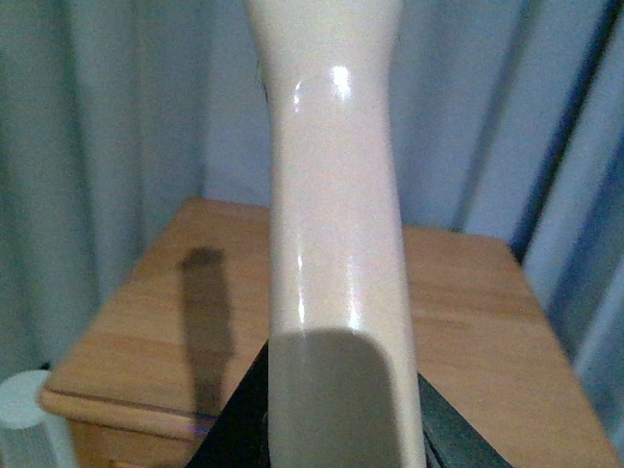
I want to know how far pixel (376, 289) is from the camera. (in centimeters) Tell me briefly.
7.5 centimetres from the camera.
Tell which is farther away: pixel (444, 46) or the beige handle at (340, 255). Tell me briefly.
The more distant is pixel (444, 46).
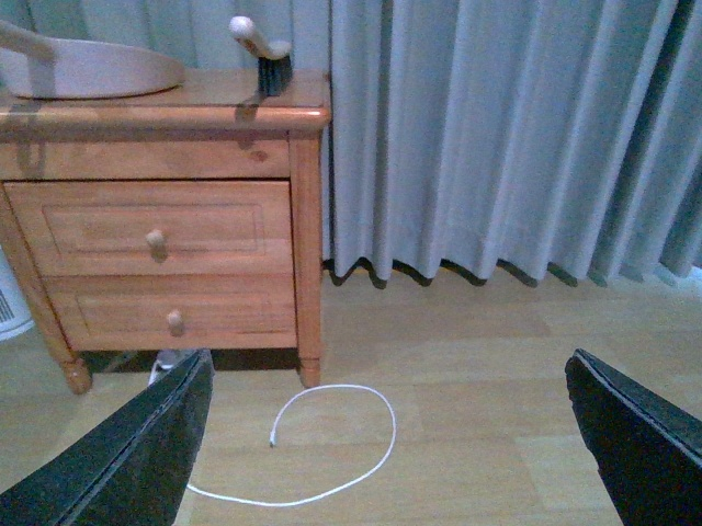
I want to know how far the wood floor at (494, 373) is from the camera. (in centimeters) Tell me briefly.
86.8 centimetres from the camera.
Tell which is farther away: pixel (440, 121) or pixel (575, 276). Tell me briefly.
The more distant is pixel (575, 276).
